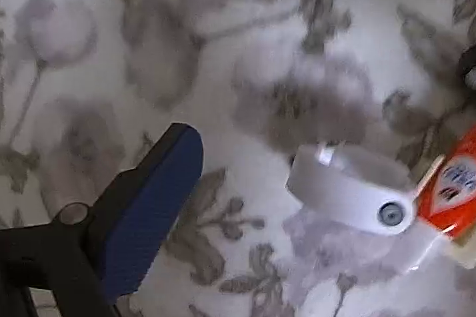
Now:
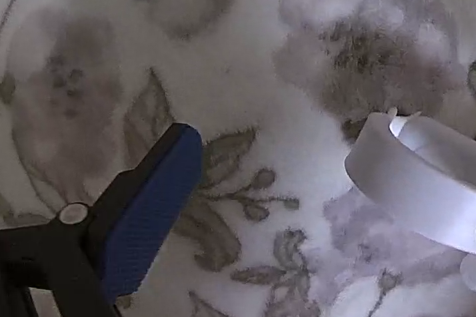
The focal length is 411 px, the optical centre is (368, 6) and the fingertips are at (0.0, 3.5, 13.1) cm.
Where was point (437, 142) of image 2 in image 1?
[361, 163]
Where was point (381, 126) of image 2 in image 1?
[311, 153]
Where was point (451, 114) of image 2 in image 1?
[373, 141]
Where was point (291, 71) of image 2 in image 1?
[245, 124]
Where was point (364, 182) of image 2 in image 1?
[305, 198]
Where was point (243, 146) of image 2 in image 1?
[217, 183]
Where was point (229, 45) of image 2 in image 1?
[198, 109]
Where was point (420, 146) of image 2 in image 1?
[347, 166]
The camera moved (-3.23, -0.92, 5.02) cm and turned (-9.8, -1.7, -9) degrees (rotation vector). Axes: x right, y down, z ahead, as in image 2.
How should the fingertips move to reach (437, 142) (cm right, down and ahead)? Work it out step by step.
Same point in image 1: (361, 163)
Lens distortion: small
With the camera's turn undone = (361, 163) rotated by (9.8, 1.7, 9) degrees = (355, 85)
Shift in x = 355 - 437 = -82 px
Pixels from centre = 355 - 368 = -13 px
Depth = (focal length * move right - pixels from centre * move ahead) / shift = (411 * (-3.23) - (-13) * 5.02) / (-82) = (-1327.53 - (-65.26)) / (-82) = -1262.27 / (-82) = 15.4 cm
Right of the camera ≈ 2.7 cm
Down from the camera ≈ 5.3 cm
Offset = (right, down, depth) - fingertips = (2.7, 5.3, 15.4) - (0.0, 3.5, 13.1) = (2.7, 1.8, 2.3) cm
Between the fingers? no
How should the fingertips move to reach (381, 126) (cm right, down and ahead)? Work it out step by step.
Same point in image 1: (311, 153)
Lens distortion: too large to triangulate
Estimated depth ≈ 12.4 cm
Right of the camera = (x - centre x) * depth / focal length = (381 - 368) * 12.4 / 411 = 0.4 cm
Down from the camera = (y - centre y) * depth / focal length = (126 - 6) * 12.4 / 411 = 3.6 cm
Offset = (right, down, depth) - fingertips = (0.4, 3.6, 12.4) - (0.0, 3.5, 13.1) = (0.4, 0.1, -0.7) cm
Between the fingers? yes
